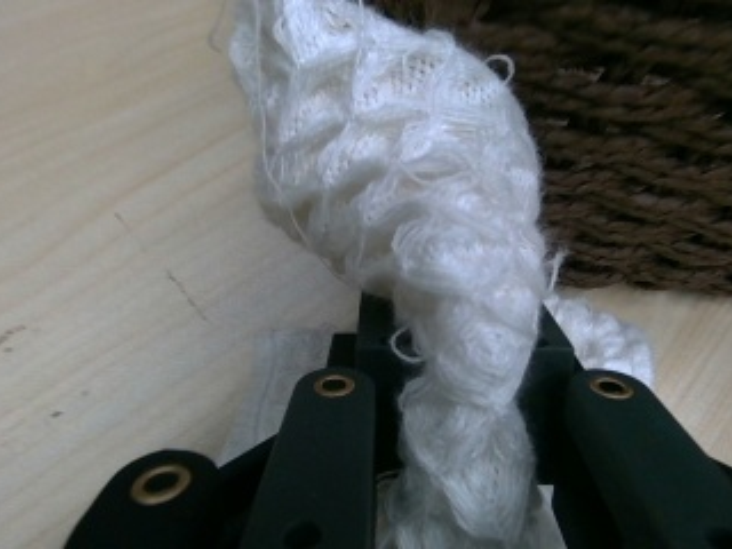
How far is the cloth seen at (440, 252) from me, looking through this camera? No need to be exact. 6 cm
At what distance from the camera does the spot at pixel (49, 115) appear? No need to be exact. 17 cm
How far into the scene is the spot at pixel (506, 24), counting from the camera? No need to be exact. 7 cm
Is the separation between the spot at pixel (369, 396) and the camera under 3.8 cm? Nope
